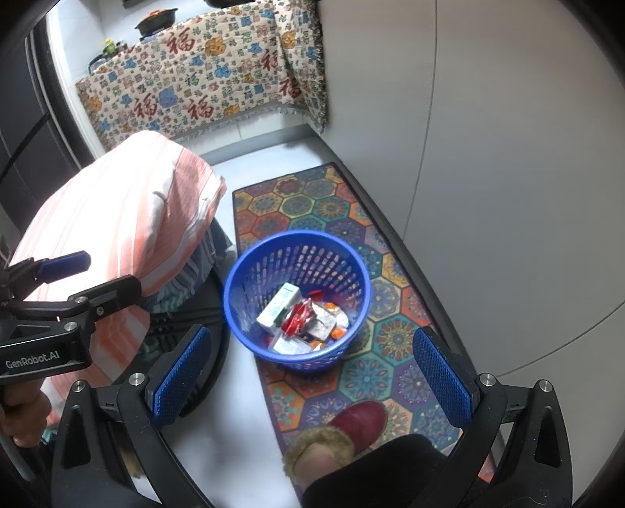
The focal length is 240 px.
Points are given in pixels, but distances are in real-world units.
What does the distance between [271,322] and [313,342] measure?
120mm

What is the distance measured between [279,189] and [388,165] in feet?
1.79

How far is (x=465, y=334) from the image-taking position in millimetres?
435

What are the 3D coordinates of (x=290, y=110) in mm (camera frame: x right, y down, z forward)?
(-88, -691, 973)

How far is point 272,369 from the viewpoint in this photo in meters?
0.57

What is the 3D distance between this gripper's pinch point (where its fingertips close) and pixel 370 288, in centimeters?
28.6

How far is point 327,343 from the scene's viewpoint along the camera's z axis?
0.57m

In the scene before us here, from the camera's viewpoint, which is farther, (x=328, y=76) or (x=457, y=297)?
(x=328, y=76)

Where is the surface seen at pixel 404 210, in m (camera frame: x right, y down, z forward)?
(0.235, -0.120, 0.562)

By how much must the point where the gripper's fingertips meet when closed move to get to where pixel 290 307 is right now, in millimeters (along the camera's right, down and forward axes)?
(-43, 73, 400)

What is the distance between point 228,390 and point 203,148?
112.5 cm

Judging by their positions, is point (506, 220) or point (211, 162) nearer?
point (506, 220)

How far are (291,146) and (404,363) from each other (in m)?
1.15

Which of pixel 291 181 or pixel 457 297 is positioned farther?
pixel 291 181

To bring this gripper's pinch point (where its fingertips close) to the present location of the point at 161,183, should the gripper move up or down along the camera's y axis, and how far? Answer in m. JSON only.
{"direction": "up", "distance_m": 0.142}

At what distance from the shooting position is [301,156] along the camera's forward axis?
113.7 cm

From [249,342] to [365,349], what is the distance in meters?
0.34

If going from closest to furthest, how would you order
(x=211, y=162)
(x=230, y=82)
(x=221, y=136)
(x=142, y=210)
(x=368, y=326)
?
(x=142, y=210) < (x=368, y=326) < (x=230, y=82) < (x=221, y=136) < (x=211, y=162)

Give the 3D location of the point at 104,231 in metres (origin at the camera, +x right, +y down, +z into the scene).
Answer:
(-0.270, -0.035, 0.232)

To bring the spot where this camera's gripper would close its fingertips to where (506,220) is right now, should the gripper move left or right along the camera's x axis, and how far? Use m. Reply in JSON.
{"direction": "right", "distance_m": 0.284}

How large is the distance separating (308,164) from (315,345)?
0.84m

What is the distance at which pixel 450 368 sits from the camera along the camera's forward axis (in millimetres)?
70

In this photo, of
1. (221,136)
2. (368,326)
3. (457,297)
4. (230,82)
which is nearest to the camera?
(457,297)

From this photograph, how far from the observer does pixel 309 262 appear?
54.1 cm

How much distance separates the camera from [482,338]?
377 millimetres

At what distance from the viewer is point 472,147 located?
278mm

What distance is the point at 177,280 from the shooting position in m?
0.43
